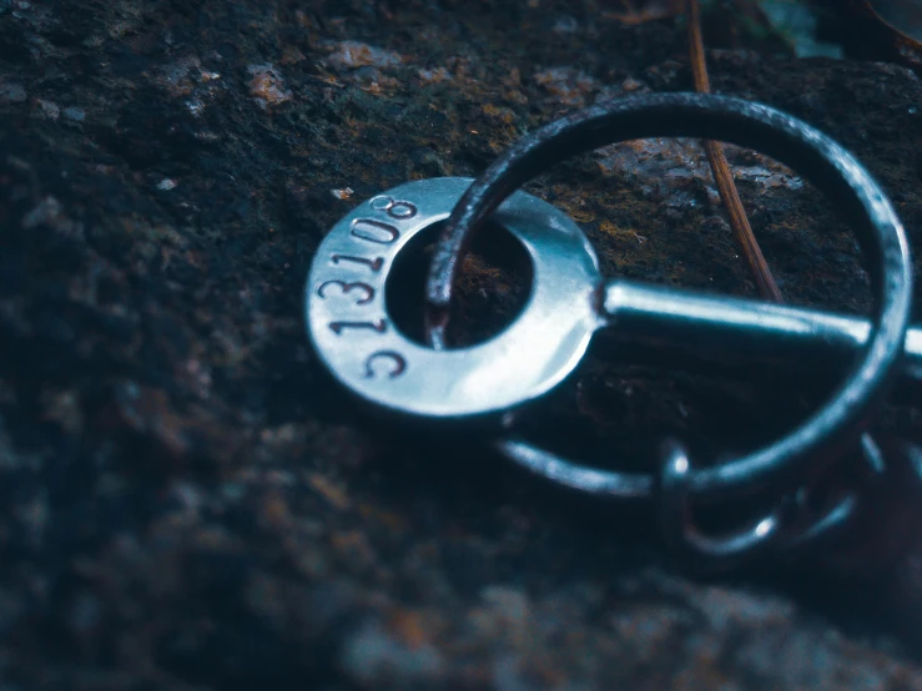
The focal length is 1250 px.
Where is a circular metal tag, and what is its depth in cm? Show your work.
Location: (462, 369)
Edges: (305, 304), (599, 317)
Size in pixels = √((599 - 305)² + (317 - 304)²) = 294 px
Actual size ≈ 1.8 cm
Distance = focal length · actual size / size in pixels = 1250 · 1.8 / 294 = 7.7 cm
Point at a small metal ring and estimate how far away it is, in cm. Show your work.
Location: (762, 139)
Edges: (538, 131), (897, 363)
Size in pixels = √((897 - 538)² + (363 - 131)²) = 427 px
Actual size ≈ 2.6 cm
Distance = focal length · actual size / size in pixels = 1250 · 2.6 / 427 = 7.6 cm
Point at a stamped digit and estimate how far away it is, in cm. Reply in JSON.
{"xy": [349, 289], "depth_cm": 7.6}
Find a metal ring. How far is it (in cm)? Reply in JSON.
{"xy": [690, 533], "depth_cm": 6.7}
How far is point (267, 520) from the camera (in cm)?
6.6
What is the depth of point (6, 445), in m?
0.07
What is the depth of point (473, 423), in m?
0.07
